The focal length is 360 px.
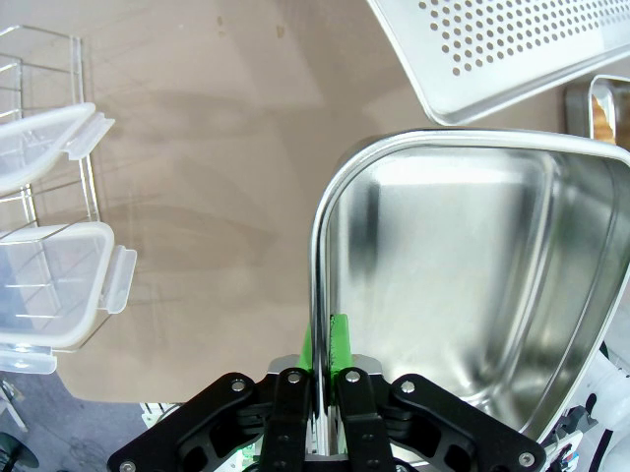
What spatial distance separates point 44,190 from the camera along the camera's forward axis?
12.32 inches

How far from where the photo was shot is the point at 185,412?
0.089 m

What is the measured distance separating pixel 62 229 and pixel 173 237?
119 mm

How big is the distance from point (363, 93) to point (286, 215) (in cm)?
14.1

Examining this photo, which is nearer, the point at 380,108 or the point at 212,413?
the point at 212,413

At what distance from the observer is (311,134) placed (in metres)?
0.329

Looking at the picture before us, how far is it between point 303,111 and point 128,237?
8.70 inches

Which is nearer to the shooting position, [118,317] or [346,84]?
[346,84]

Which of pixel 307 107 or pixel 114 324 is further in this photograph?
pixel 114 324

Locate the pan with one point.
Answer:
[462, 285]

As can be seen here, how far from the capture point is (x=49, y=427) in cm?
142.9

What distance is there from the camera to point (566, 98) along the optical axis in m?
0.336

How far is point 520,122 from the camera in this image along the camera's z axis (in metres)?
0.344

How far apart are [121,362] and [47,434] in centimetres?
198.9

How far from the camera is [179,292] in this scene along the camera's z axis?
0.365 meters

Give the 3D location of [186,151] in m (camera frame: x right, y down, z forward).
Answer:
(-0.123, -0.083, 0.322)

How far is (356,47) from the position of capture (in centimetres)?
30.6

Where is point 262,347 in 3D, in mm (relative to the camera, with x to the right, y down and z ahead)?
(-60, 127, 396)
